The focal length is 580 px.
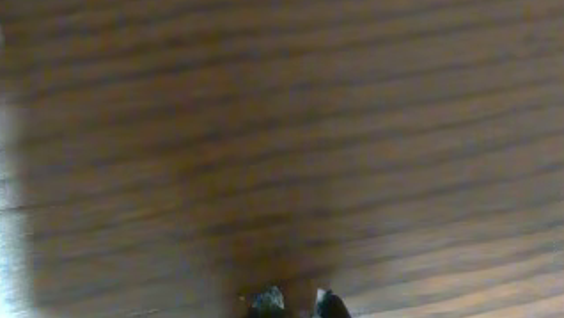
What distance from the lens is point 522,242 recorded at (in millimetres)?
107

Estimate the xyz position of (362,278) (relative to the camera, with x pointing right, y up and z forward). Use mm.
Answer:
(14, -21, 104)

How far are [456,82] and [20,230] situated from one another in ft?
0.245

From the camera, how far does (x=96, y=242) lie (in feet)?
0.307

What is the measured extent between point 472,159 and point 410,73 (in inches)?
0.77

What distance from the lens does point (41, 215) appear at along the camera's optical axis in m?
0.091

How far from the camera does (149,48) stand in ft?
0.284

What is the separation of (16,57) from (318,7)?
0.046m

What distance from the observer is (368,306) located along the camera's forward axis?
0.105 m

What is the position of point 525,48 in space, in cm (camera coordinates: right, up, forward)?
(4.1, 1.9, 9.7)

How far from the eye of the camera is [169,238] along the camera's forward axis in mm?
95

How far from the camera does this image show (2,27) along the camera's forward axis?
82 mm

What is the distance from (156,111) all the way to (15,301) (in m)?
0.039

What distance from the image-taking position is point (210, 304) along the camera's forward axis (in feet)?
0.328

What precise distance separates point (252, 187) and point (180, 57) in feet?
0.079

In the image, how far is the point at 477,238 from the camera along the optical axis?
0.105 m

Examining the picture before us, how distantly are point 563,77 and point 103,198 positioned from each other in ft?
0.264

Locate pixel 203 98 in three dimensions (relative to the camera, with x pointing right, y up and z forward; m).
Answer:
(-0.012, 0.009, 0.090)

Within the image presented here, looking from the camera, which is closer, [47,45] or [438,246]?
[47,45]
